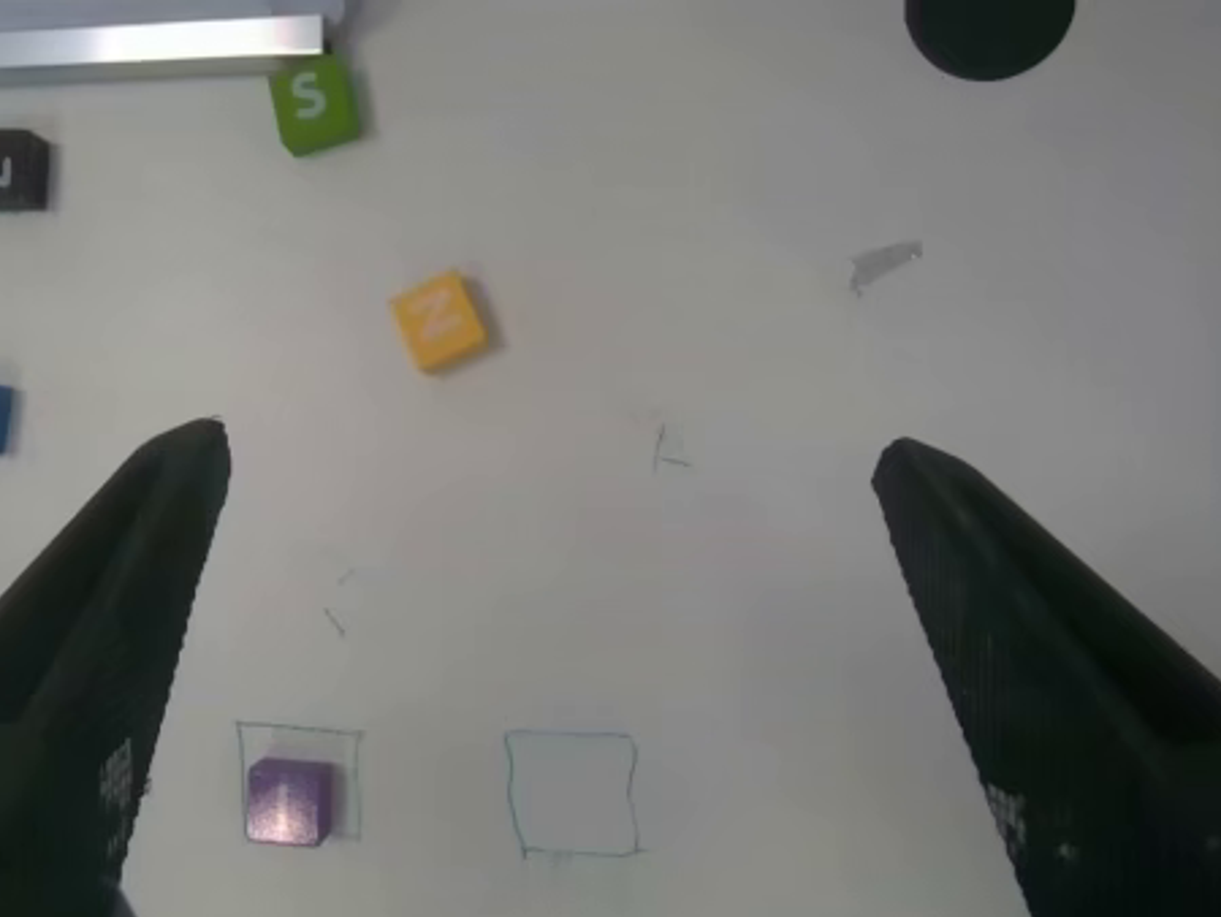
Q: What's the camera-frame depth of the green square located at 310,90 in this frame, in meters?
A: Close to 0.341 m.
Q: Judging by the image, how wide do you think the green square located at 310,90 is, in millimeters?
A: Approximately 31 mm.
